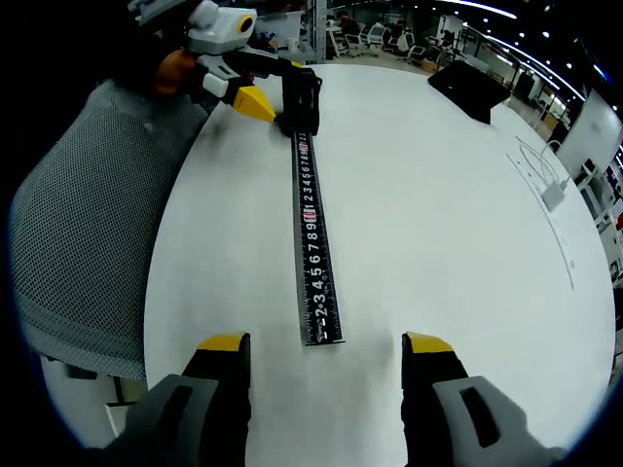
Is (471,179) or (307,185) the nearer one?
(307,185)

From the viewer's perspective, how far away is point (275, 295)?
0.153m

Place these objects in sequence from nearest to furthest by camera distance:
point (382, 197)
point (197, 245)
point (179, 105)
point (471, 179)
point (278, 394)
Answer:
point (278, 394) → point (197, 245) → point (382, 197) → point (471, 179) → point (179, 105)

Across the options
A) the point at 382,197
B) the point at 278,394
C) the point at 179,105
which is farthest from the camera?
the point at 179,105

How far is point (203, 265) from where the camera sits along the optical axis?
6.46 inches

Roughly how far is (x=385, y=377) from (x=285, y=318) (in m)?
0.088

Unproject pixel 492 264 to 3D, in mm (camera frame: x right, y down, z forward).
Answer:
(181, 27, 160)

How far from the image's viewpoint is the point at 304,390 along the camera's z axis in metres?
0.118

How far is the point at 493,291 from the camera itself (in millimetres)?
147

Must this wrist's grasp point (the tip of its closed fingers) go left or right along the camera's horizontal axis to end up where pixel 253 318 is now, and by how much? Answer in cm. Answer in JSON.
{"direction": "left", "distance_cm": 5.5}

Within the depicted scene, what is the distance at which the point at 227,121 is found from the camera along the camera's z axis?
287 millimetres

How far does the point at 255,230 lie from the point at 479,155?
0.360 m

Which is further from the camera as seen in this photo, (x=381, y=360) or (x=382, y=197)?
(x=382, y=197)

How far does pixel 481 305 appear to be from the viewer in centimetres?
14.1

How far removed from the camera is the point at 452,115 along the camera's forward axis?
31.7 cm

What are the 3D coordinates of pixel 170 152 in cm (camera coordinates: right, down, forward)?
(-23.3, -13.5, 24.0)

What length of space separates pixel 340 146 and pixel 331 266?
16.1 cm

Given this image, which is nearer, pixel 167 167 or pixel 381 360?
pixel 381 360

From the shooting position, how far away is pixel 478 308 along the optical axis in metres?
0.140

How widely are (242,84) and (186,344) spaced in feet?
0.815

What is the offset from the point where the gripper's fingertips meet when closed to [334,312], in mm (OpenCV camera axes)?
(6, -12, 7)

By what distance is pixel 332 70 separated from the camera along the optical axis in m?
0.420

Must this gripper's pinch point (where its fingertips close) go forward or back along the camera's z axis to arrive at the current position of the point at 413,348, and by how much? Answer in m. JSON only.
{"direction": "back", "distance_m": 0.045}

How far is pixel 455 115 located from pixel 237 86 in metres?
0.430

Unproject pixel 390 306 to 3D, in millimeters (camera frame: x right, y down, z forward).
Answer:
(55, 53, 147)

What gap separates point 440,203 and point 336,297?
15.1 cm

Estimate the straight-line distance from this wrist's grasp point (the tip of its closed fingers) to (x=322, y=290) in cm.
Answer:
3.0
